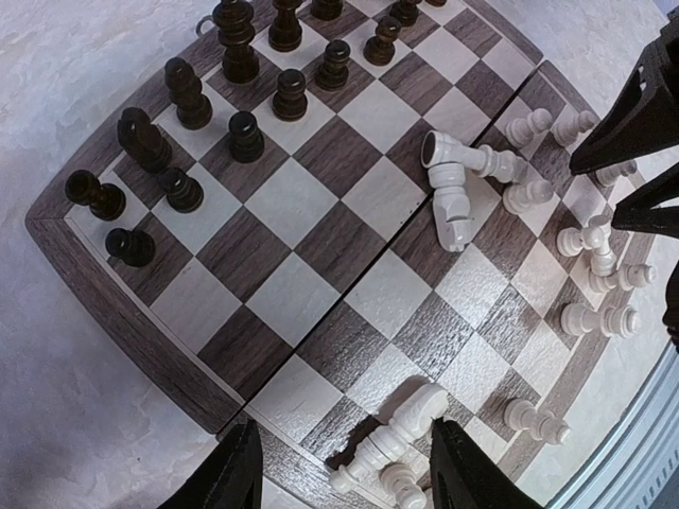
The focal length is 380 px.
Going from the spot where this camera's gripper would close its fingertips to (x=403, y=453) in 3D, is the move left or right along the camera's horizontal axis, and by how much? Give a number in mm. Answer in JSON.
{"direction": "right", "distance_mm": 28}

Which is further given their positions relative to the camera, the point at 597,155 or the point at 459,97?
the point at 459,97

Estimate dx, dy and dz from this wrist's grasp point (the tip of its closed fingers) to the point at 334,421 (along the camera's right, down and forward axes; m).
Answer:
(-0.004, 0.022, 0.060)

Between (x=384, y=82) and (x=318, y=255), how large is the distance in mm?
94

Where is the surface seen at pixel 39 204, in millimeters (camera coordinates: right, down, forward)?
(-147, -25, 141)

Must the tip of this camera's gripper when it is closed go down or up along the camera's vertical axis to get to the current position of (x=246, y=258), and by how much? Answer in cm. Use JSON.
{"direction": "up", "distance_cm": 4.9}

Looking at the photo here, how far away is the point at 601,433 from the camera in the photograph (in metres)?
0.205

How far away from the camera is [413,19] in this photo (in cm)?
17.8

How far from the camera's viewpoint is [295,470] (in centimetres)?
14.8

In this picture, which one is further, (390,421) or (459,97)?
(459,97)

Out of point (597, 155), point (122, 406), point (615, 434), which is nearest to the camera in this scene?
point (597, 155)

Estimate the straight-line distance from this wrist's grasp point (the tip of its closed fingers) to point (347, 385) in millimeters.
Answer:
62

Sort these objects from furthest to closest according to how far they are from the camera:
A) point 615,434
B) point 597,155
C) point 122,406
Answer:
point 615,434 → point 122,406 → point 597,155

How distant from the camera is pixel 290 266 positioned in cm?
15.8

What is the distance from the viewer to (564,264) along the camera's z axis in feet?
0.596

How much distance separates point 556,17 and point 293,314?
0.320 metres

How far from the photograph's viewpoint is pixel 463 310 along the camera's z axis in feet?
0.553

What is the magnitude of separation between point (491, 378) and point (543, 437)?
0.041 meters

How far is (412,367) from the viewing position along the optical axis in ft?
0.530

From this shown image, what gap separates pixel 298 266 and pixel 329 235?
0.062 feet

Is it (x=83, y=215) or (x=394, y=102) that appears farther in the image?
(x=394, y=102)

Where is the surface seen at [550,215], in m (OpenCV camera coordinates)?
(0.114, -0.021, 0.183)

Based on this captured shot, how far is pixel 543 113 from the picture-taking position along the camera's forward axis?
0.157m

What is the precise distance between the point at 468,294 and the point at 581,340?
8.3cm

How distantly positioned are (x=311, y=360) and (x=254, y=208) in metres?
0.069

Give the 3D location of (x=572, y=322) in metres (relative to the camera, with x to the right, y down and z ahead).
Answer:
(0.122, 0.036, 0.170)

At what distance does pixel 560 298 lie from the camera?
179 mm
